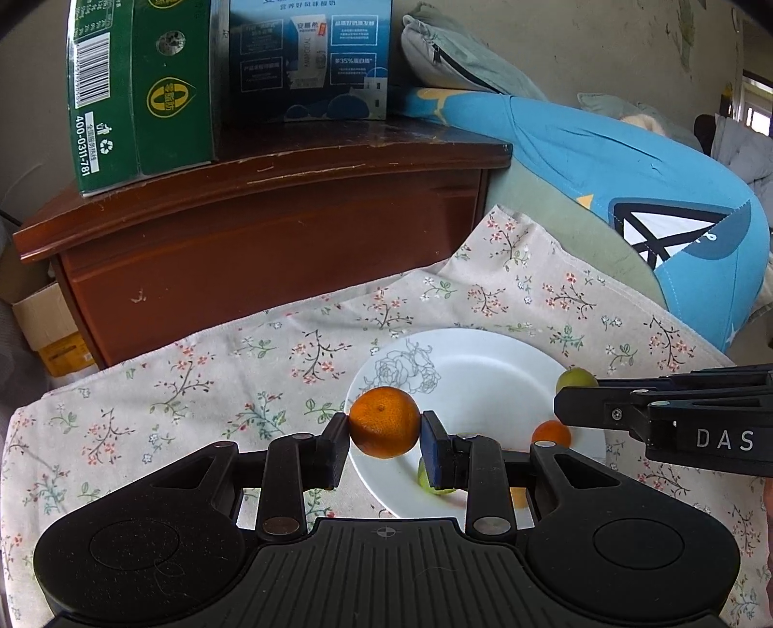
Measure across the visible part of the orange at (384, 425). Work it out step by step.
Real size ≈ 3.0 cm
Opposite edges: (384, 386), (384, 458)
Size in the image = 458 - 386 = 72 px
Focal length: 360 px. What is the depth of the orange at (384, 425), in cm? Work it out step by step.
Depth = focal length * real size / size in the image = 360 * 3.0 / 72 = 15.0 cm
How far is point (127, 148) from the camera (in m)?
0.180
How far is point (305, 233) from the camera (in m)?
0.311
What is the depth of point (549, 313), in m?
0.363
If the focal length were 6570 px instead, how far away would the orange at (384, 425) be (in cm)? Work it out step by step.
Depth = focal length * real size / size in the image = 6570 * 3.0 / 72 = 273.8 cm
